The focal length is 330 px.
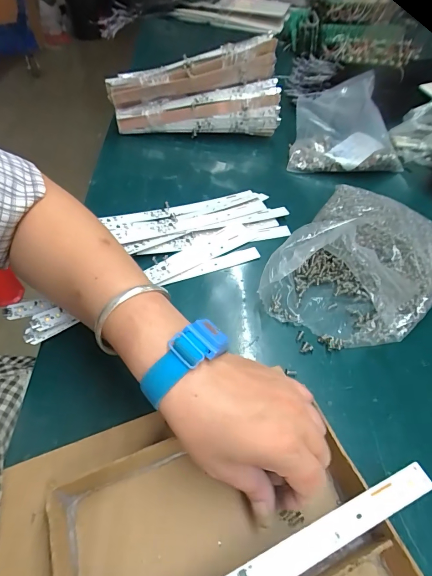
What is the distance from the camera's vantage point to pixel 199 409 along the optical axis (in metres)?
0.193

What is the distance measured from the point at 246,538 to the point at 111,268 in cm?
21.7

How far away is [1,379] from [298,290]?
319 millimetres

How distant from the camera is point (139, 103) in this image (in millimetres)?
576

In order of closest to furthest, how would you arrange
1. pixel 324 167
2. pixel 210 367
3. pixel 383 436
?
pixel 210 367, pixel 383 436, pixel 324 167

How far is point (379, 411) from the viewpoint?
30.3 centimetres

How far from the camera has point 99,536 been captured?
0.744ft

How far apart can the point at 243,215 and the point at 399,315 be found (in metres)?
0.234

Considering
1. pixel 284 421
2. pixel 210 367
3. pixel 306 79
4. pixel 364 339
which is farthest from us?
pixel 306 79

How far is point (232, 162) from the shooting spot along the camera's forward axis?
26.12 inches

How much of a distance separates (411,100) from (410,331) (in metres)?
0.714

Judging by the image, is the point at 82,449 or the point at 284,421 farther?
the point at 82,449

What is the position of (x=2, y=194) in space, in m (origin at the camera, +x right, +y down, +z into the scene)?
(-0.157, -0.068, 0.239)

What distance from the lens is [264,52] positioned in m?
0.592

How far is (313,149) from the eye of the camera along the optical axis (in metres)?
0.587

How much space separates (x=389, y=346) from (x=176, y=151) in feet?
1.622

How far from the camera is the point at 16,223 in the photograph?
251 millimetres

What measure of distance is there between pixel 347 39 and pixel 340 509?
96.4cm

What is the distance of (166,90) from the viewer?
0.572 meters

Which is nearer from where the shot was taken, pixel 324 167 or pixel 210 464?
pixel 210 464

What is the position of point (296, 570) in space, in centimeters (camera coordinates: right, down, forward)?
(4.9, 17.1, 19.8)

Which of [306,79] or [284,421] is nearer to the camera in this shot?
[284,421]

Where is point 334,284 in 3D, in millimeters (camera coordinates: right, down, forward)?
(142, -5, 391)
